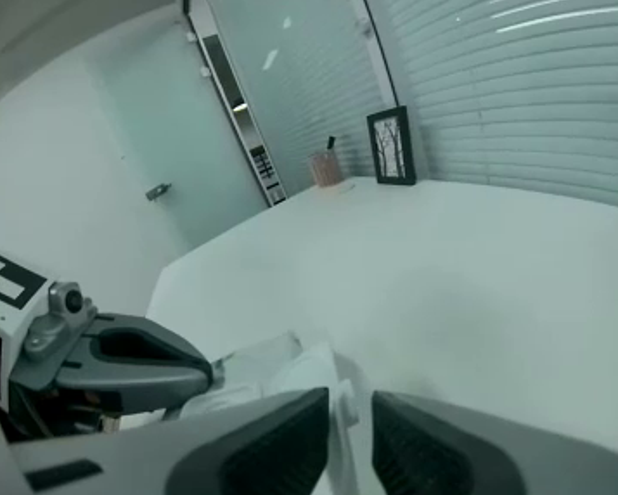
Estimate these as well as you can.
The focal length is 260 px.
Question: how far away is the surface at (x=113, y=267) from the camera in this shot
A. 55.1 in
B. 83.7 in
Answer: B.

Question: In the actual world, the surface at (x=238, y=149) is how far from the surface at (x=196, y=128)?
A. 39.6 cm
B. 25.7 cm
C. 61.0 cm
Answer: A.

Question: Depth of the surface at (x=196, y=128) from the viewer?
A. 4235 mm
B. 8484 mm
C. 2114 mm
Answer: C.

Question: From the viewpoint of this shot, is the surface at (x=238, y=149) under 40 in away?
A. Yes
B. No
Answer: B.

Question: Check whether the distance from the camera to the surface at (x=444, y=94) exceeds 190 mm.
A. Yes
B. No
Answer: A.

